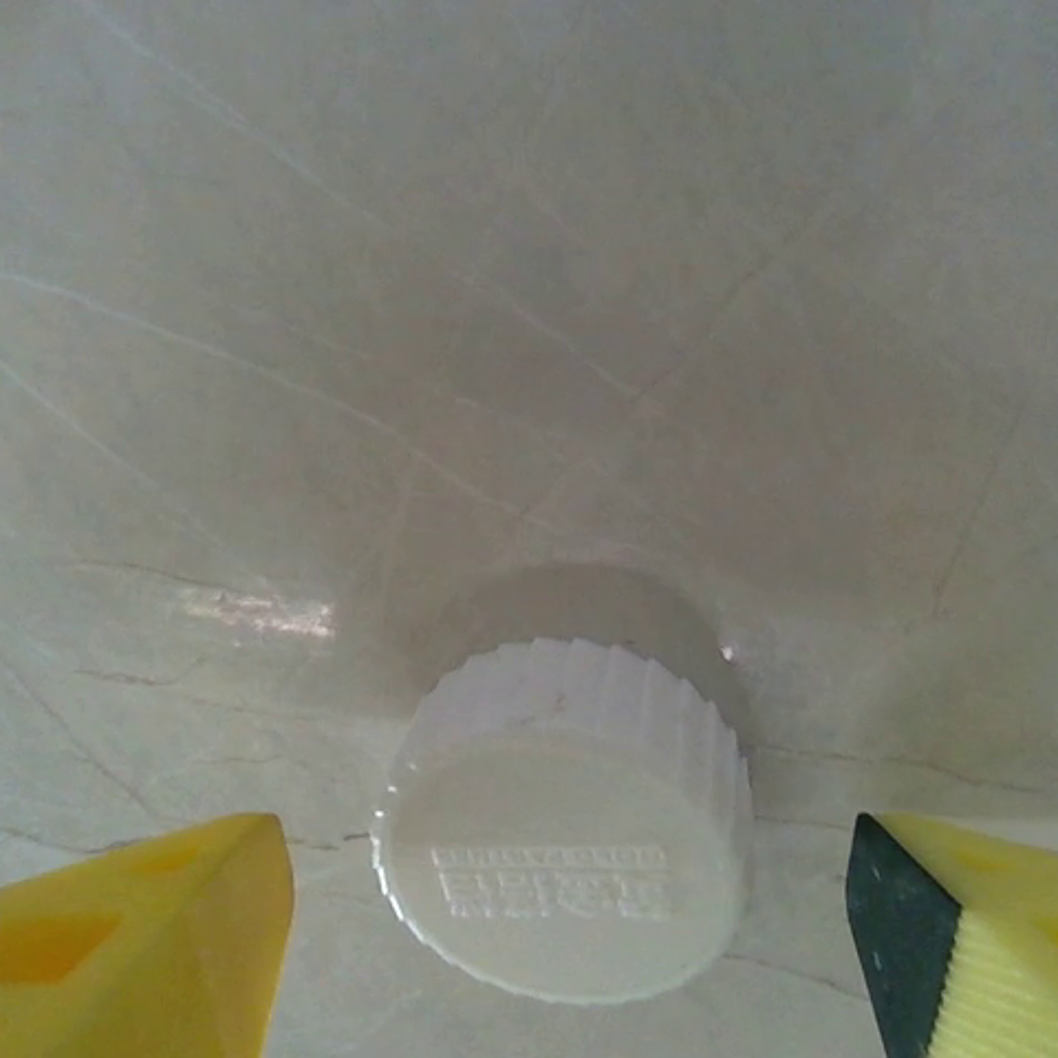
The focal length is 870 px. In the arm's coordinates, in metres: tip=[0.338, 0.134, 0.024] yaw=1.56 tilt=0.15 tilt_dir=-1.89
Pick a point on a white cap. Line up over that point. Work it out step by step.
White cap: at (567, 829)
Spot straight below the gripper: (570, 858)
Error right in the image ≈ 0.000 m
Error up in the image ≈ 0.006 m
Image right, in the arm's axes = (cos(yaw), sin(yaw)) = (cos(1.56), sin(1.56)) = (0.011, 1.000)
Image up, in the arm's axes = (-sin(yaw), cos(yaw)) = (-1.000, 0.011)
Move = error right * image right + error up * image up = 0.000 * (0.011, 1.000) + 0.006 * (-1.000, 0.011) = (-0.006, 0.000) m
New position = tip + move = (0.338, 0.134) + (-0.006, 0.000) = (0.332, 0.134) m
Length of the move = sqrt((-0.006)^2 + 0.000^2) = 0.006 m
Already lined up (within 0.02 m)? 0.006 < 0.02, so yes
